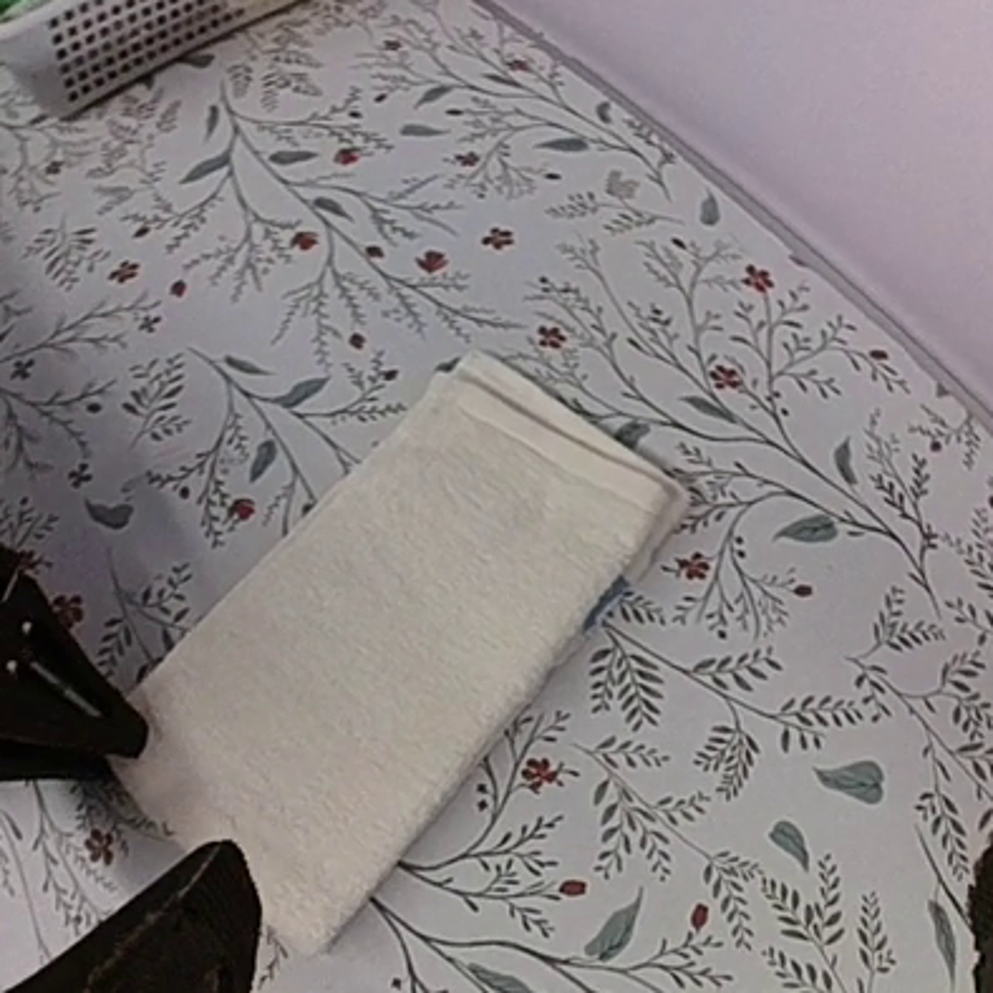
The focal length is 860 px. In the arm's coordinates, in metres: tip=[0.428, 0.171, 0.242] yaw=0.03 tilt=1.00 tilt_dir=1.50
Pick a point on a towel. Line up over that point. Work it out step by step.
Towel: pixel (354, 676)
Going straight down, the gripper lands at: (525, 919)
Gap right in the image ≈ -0.070 m
Gap up in the image ≈ 0.093 m
Image right, in the arm's axes = (cos(yaw), sin(yaw)) = (cos(0.03), sin(0.03)) = (1.000, 0.030)
Image up, in the arm's axes = (-sin(yaw), cos(yaw)) = (-0.030, 1.000)
Move = gap right * image right + gap up * image up = -0.070 * (1.000, 0.030) + 0.093 * (-0.030, 1.000) = (-0.073, 0.091) m
New position = tip + move = (0.428, 0.171) + (-0.073, 0.091) = (0.355, 0.262) m
Length of the move = sqrt((-0.073)^2 + 0.091^2) = 0.117 m
Lined up to begin with (within 0.02 m)? 0.117 >= 0.02, so no
